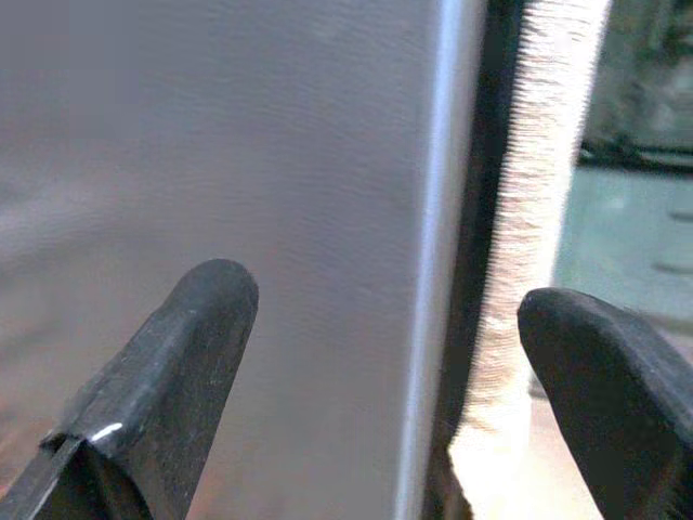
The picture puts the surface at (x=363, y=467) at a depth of 19.2 centimeters.
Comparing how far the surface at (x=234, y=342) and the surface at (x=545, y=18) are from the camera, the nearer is the surface at (x=234, y=342).
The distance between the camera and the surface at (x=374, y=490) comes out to 19.5 centimeters.
